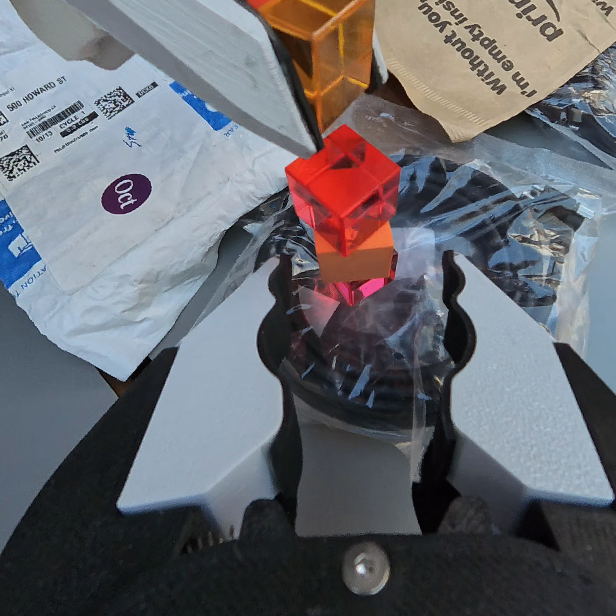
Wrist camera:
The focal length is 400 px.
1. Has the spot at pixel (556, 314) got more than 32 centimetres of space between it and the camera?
no
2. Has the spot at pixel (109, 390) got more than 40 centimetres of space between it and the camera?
no
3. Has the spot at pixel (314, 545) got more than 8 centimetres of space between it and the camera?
no
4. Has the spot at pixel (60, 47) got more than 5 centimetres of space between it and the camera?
yes
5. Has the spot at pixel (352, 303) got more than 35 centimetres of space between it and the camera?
no
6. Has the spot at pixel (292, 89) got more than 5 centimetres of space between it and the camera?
yes
